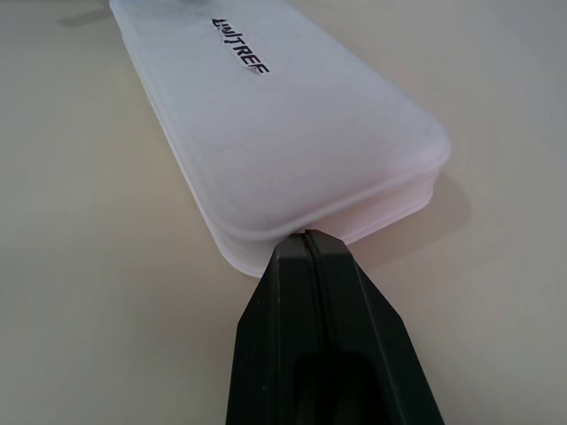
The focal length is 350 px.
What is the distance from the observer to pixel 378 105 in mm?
116

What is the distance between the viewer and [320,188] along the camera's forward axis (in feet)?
0.309

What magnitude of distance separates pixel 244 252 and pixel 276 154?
30 mm

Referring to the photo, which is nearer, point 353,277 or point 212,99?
point 353,277

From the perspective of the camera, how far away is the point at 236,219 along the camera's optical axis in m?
0.089

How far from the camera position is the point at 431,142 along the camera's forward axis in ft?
0.343

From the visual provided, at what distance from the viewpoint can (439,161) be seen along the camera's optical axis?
0.104 metres

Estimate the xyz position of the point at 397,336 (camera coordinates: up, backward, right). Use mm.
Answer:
(-22, -60, 21)

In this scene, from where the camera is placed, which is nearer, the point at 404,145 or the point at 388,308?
the point at 388,308

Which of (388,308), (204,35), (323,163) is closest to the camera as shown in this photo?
(388,308)

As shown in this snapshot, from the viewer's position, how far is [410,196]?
108mm

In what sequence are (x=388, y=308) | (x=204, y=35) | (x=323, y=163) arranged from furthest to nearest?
(x=204, y=35)
(x=323, y=163)
(x=388, y=308)

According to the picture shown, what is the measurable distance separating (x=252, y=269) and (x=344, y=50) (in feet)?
0.310

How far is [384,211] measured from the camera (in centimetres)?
10.7

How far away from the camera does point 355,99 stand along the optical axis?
11.8 cm

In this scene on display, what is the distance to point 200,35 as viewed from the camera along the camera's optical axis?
143 millimetres

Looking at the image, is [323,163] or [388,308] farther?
[323,163]

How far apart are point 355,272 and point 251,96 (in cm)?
7.5

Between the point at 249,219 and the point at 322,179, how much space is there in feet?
0.077

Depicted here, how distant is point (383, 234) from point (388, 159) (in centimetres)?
3.2

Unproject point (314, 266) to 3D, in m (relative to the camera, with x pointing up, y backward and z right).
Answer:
(-0.011, -0.071, 0.007)

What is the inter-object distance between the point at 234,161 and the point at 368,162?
0.038m

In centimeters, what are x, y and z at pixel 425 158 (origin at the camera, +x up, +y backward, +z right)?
(1.6, -10.1, 4.2)
